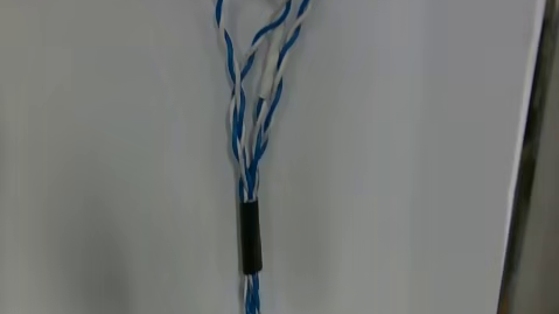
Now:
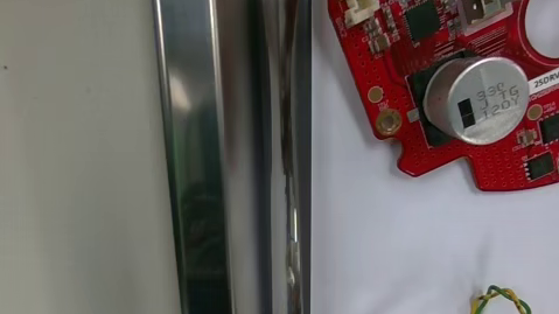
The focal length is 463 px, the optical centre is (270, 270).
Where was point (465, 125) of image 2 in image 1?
out of view
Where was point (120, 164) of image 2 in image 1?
out of view
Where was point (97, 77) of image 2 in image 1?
out of view
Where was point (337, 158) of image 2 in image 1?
out of view
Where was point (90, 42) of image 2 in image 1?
out of view
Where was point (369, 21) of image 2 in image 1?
out of view
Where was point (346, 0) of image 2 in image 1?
out of view
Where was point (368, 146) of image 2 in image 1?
out of view
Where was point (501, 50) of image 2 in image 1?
out of view
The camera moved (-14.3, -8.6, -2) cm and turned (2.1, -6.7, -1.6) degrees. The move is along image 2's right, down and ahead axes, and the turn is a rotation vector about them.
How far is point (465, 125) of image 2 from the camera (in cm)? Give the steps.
In image 1: out of view, so can't triangulate
Depth: about 8.8 cm
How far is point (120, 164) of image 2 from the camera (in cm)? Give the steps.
In image 1: out of view, so can't triangulate
Depth: about 11.5 cm
